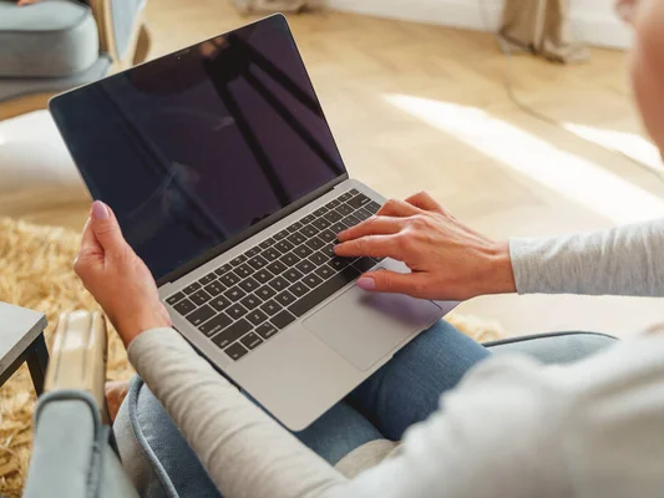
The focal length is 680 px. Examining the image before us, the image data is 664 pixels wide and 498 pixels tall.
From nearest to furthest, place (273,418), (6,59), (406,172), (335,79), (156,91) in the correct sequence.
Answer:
(273,418)
(156,91)
(6,59)
(406,172)
(335,79)

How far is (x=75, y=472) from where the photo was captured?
0.48 m

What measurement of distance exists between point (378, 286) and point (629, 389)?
0.49 metres

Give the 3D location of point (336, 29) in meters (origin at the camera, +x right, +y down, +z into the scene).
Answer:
(0.02, -0.95, 2.96)

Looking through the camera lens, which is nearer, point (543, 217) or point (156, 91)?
point (156, 91)

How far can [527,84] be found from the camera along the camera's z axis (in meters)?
2.58

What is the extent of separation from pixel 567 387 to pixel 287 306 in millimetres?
508

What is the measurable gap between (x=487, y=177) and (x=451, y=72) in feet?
2.39

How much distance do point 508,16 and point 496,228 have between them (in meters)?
1.36

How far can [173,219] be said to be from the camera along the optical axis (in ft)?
2.85

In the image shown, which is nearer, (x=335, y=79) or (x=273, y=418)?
(x=273, y=418)

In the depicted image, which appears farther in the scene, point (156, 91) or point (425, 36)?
point (425, 36)

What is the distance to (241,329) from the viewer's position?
0.81 m

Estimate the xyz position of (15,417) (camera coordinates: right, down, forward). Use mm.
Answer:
(-595, 317, 1275)

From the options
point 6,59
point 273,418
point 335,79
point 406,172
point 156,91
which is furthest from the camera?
point 335,79

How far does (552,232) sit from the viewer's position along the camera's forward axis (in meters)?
1.87

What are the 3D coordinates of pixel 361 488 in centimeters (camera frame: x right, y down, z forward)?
(2, 18, 50)

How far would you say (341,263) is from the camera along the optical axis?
0.93 m

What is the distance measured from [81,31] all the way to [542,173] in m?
1.37

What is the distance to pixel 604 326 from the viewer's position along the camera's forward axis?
1597mm

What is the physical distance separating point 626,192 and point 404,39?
126 cm

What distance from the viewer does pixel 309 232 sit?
0.97m

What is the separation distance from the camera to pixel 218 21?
9.77 ft
